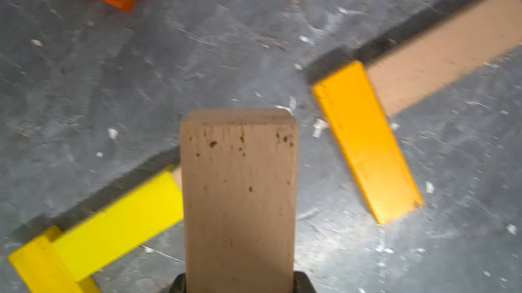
Prompt: How long is it, the orange-yellow block at (367, 142)?
(A) 5.9in
(B) 3.5in
(C) 2.1in
Response: (B) 3.5in

Prompt: Which is the more faraway one, the tan block at (239, 204) or the orange-yellow block at (367, 142)?
(A) the orange-yellow block
(B) the tan block
Response: (A) the orange-yellow block

Prompt: If I drew a straight line from the orange-yellow block at (367, 142) to the tan block at (239, 204), how long would it be?
(A) 2.2in
(B) 4.7in
Response: (B) 4.7in

Prompt: The orange-yellow block at (367, 142) — how wide is it in reality?
(A) 1.2in
(B) 0.5in
Response: (A) 1.2in

